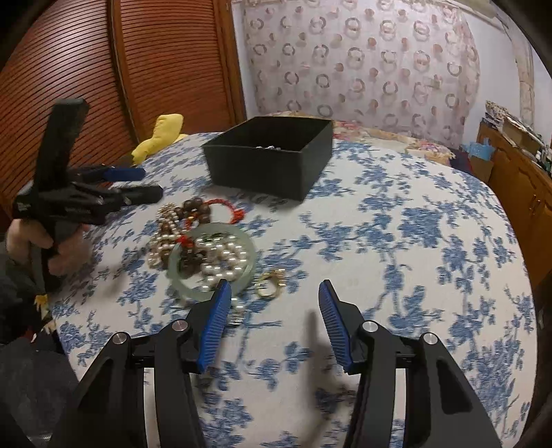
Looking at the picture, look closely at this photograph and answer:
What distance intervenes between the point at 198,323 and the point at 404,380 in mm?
124

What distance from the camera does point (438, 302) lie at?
0.396 ft

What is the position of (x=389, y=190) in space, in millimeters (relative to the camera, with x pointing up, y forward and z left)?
(50, 224, -137)

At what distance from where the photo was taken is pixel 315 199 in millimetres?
223

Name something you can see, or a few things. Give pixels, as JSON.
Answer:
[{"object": "gold ring", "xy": [271, 284]}]

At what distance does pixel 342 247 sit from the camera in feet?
0.566

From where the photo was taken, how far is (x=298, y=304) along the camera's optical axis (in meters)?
0.141

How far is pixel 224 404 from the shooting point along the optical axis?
94 millimetres

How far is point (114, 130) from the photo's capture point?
645 millimetres

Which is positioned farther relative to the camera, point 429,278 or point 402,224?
point 402,224

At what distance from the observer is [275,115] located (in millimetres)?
1325

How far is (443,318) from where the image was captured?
0.110 metres

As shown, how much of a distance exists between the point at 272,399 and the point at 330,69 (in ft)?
7.282

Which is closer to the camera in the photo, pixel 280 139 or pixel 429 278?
pixel 429 278

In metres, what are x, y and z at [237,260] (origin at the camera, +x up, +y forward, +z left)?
(-0.020, 0.152, 0.027)

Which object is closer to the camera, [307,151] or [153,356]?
[153,356]

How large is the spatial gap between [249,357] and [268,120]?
1.022 feet

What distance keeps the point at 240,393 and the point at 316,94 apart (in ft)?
7.390
